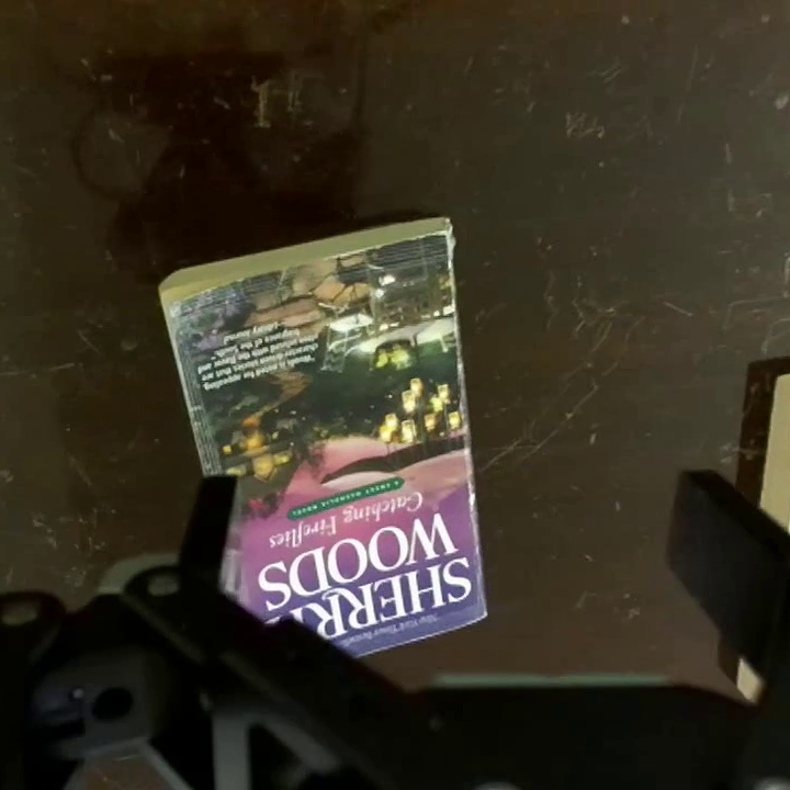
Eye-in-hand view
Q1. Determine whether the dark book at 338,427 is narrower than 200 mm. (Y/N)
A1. Y

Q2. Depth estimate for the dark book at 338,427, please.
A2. approximately 295 mm

